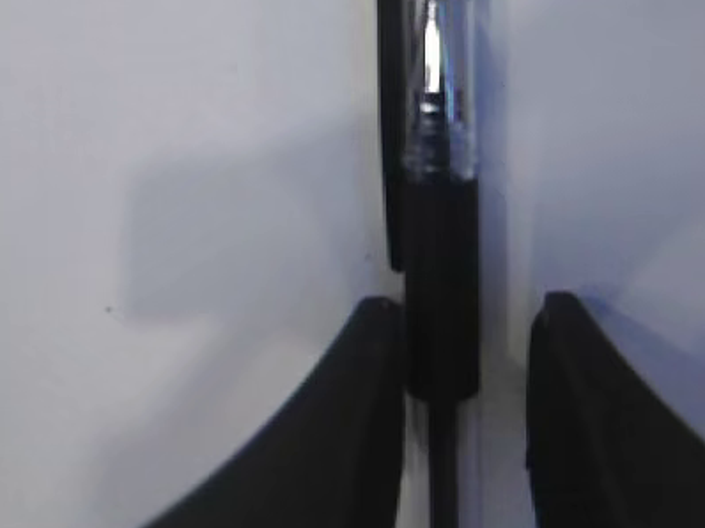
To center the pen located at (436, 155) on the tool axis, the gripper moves 0.3 cm left and 2.3 cm up.
